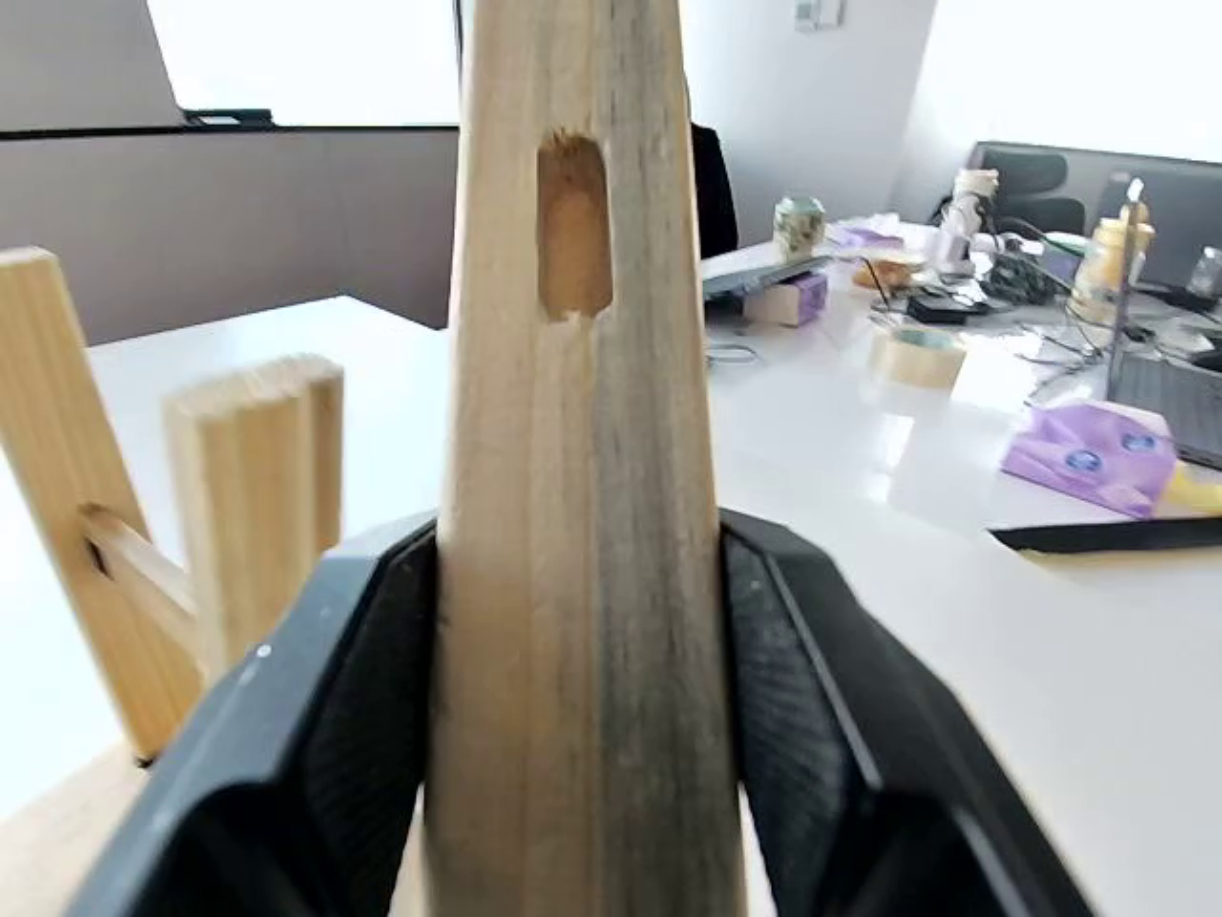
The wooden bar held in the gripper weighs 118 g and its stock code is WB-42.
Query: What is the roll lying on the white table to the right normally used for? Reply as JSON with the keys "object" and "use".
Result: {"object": "roll of tape", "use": "sticking or sealing things together"}
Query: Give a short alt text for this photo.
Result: Black gripper holding a slotted wooden bar
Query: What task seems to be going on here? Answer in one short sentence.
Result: A gripper is holding a slotted wooden part, apparently to put together a wooden frame.
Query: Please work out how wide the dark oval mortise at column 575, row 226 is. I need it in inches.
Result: 0.4 inches.
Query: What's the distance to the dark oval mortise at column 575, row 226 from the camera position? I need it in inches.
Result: 3.7 inches.
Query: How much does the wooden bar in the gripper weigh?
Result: 118 g
